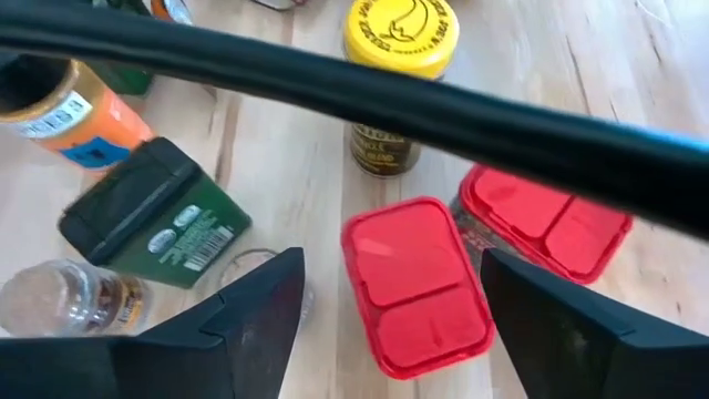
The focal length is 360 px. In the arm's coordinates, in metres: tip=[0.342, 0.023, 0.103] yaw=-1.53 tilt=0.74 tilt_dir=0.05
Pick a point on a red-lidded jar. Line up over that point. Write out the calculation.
Red-lidded jar: pixel (515, 216)
Going straight down, the gripper lands at: (388, 280)
Error right in the image ~ 0.053 m
Error up in the image ~ 0.026 m
Image right, in the arm's axes = (cos(yaw), sin(yaw)) = (cos(-1.53), sin(-1.53)) = (0.041, -0.999)
Image up, in the arm's axes = (-sin(yaw), cos(yaw)) = (0.999, 0.041)
Move = error right * image right + error up * image up = 0.053 * (0.041, -0.999) + 0.026 * (0.999, 0.041) = (0.028, -0.052) m
New position = tip + move = (0.342, 0.023) + (0.028, -0.052) = (0.370, -0.029) m
Distance to move = sqrt(0.028**2 + (-0.052)**2) = 0.059 m
Lined up already (within 0.02 m)? 0.059 >= 0.02, so no
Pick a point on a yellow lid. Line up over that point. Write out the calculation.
Yellow lid: pixel (400, 31)
Going straight down, the gripper lands at: (388, 280)
Error right in the image ~ 0.005 m
Error up in the image ~ 0.096 m
Image right, in the arm's axes = (cos(yaw), sin(yaw)) = (cos(-1.53), sin(-1.53)) = (0.041, -0.999)
Image up, in the arm's axes = (-sin(yaw), cos(yaw)) = (0.999, 0.041)
Move = error right * image right + error up * image up = 0.005 * (0.041, -0.999) + 0.096 * (0.999, 0.041) = (0.096, -0.001) m
New position = tip + move = (0.342, 0.023) + (0.096, -0.001) = (0.438, 0.022) m
Distance to move = sqrt(0.096**2 + (-0.001)**2) = 0.096 m
Lined up already (within 0.02 m)? 0.096 >= 0.02, so no
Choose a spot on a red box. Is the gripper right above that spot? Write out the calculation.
Red box: pixel (424, 311)
Going straight down, the gripper lands at: (388, 280)
Error right in the image ~ 0.014 m
Error up in the image ~ -0.012 m
Image right, in the arm's axes = (cos(yaw), sin(yaw)) = (cos(-1.53), sin(-1.53)) = (0.041, -0.999)
Image up, in the arm's axes = (-sin(yaw), cos(yaw)) = (0.999, 0.041)
Move = error right * image right + error up * image up = 0.014 * (0.041, -0.999) + (-0.012) * (0.999, 0.041) = (-0.011, -0.014) m
New position = tip + move = (0.342, 0.023) + (-0.011, -0.014) = (0.331, 0.009) m
Distance to move = sqrt((-0.011)**2 + (-0.014)**2) = 0.018 m
Lined up (within 0.02 m)? 0.018 < 0.02, so yes
